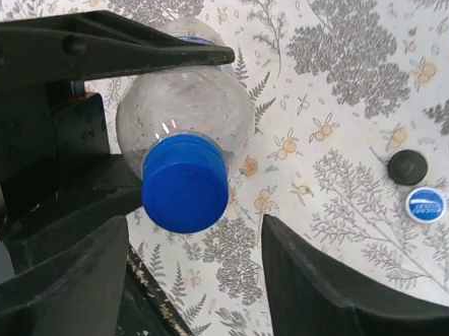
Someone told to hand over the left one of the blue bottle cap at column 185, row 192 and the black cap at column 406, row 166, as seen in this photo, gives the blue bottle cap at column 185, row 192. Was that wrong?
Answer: no
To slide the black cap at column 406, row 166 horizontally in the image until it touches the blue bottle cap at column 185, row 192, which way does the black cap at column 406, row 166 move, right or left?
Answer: left
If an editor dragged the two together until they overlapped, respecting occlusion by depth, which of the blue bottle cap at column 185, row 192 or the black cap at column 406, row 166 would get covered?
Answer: the black cap
